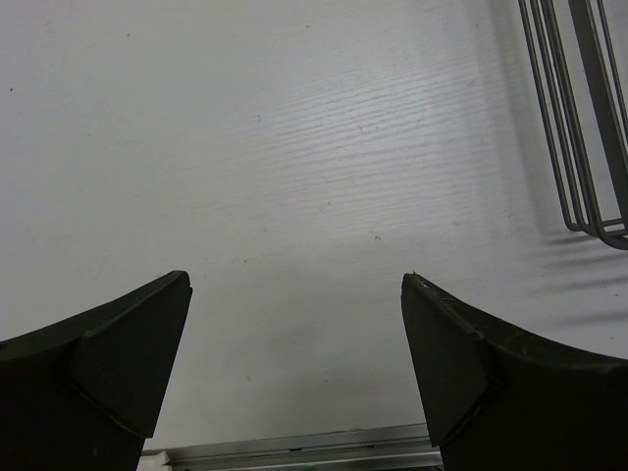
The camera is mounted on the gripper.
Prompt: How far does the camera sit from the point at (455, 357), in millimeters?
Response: approximately 94 millimeters

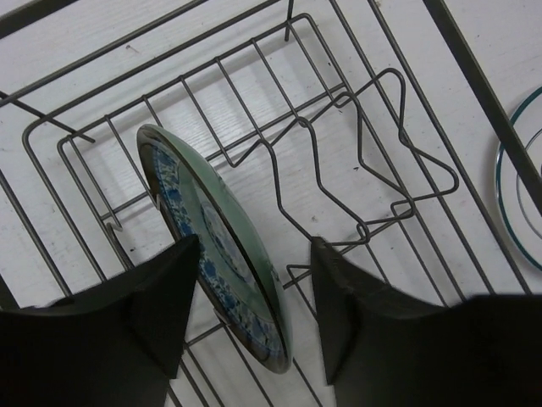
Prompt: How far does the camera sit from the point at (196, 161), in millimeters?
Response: approximately 133 millimeters

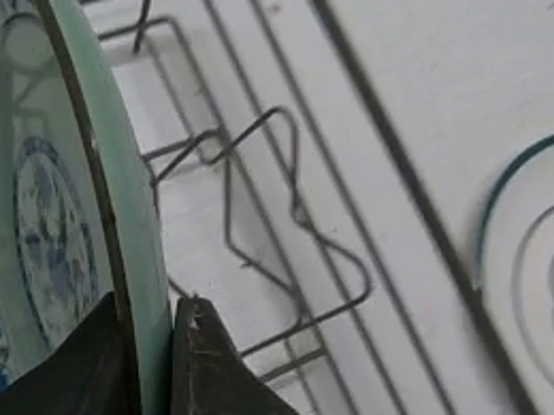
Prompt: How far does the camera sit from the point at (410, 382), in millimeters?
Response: approximately 402 millimeters

